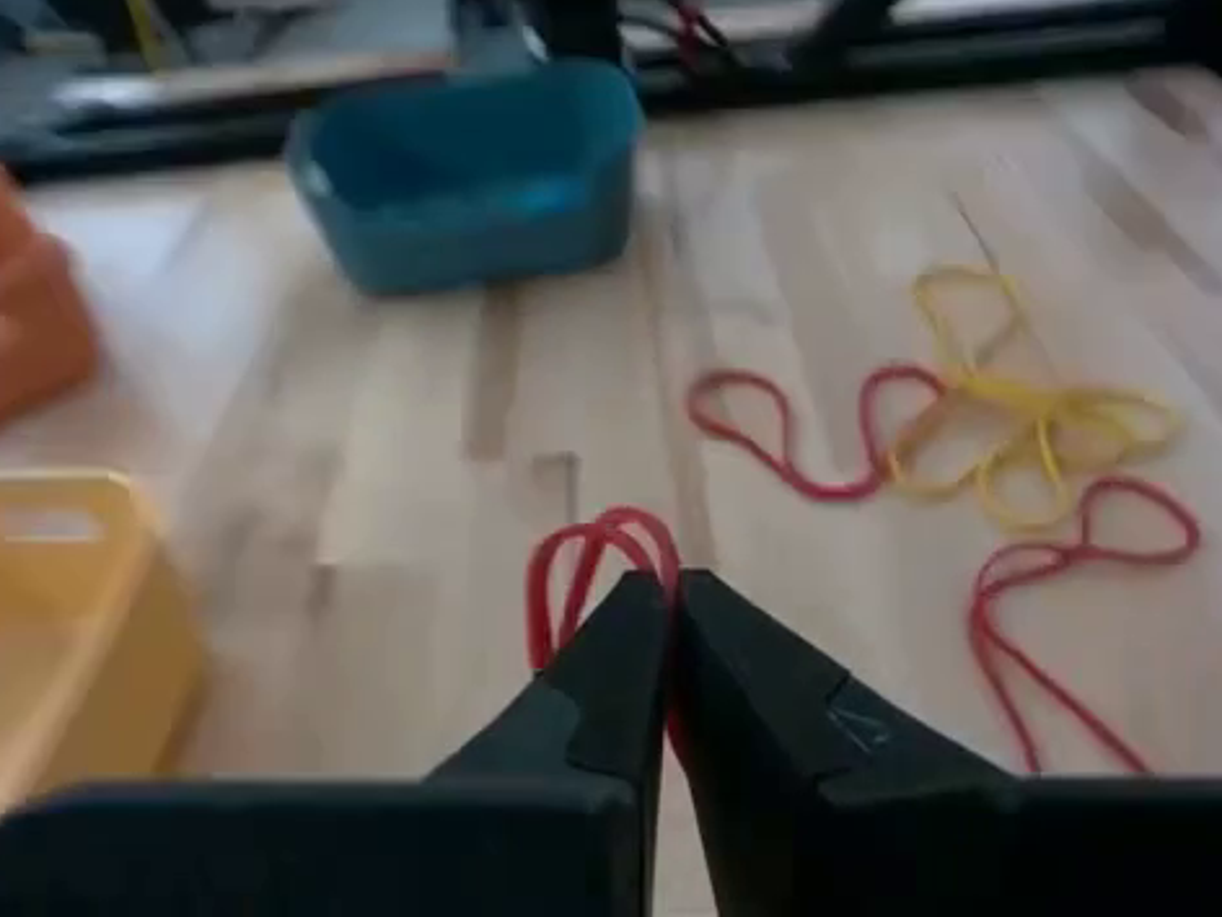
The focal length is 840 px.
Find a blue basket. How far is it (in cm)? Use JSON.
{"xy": [462, 164], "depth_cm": 43.3}
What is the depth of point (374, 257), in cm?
36.6
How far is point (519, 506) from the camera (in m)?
0.29
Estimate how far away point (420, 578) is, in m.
0.27
